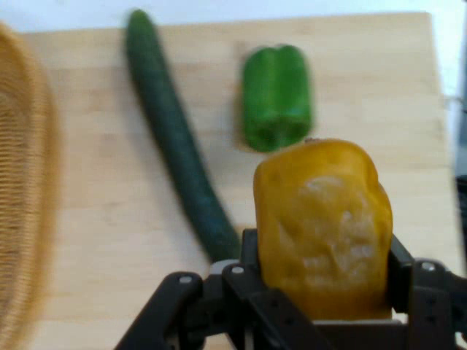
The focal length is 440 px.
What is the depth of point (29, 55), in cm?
37.6
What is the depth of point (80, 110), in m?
0.429
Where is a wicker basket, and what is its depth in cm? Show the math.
Position in the image: (18, 218)
Edge pixels: (30, 55), (30, 334)
Apparent span = 334 - 55 = 279 px
True span ≈ 23.4 cm
Depth = focal length × true span / apparent span = 440 × 23.4 / 279 = 36.9 cm
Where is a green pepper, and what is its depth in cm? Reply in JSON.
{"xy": [276, 96], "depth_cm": 35.3}
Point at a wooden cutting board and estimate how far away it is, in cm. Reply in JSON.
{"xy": [102, 240], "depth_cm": 39.1}
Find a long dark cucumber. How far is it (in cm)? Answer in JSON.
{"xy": [176, 156], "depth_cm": 37.7}
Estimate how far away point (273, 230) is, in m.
0.145
